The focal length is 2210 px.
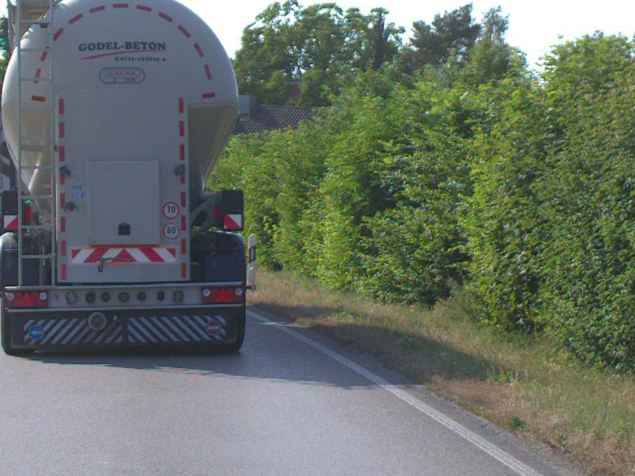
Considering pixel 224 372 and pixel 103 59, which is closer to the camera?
pixel 224 372

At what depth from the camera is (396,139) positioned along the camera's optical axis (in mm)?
35428

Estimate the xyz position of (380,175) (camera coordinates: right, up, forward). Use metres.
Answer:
(1.00, 0.99, 35.33)

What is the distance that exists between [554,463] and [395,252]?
73.2 ft

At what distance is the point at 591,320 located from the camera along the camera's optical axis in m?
22.6

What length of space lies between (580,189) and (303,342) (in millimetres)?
3713

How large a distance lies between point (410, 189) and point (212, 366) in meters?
13.3

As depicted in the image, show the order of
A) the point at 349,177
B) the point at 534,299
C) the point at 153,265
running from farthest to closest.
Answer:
the point at 349,177 > the point at 534,299 > the point at 153,265

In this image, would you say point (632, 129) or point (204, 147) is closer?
point (632, 129)

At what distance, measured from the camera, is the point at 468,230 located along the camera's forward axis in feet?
103

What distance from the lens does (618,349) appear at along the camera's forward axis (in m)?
21.1

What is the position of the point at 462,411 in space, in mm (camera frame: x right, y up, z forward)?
(1094, -1300, 16689)

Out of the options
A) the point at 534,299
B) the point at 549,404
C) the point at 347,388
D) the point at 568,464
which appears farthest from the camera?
the point at 534,299

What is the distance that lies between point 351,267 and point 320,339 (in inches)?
542

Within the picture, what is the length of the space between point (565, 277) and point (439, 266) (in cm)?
971

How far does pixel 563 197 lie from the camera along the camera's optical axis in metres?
23.2

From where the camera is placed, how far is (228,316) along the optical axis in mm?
22062

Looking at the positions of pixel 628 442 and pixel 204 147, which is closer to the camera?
pixel 628 442

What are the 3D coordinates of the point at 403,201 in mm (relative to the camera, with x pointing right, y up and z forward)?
(1374, 570, 35263)

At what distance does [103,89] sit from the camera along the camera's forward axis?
72.7 feet

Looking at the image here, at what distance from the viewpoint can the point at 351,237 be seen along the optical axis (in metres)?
38.7

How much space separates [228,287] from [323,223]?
20153 mm

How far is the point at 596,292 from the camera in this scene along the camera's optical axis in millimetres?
21513
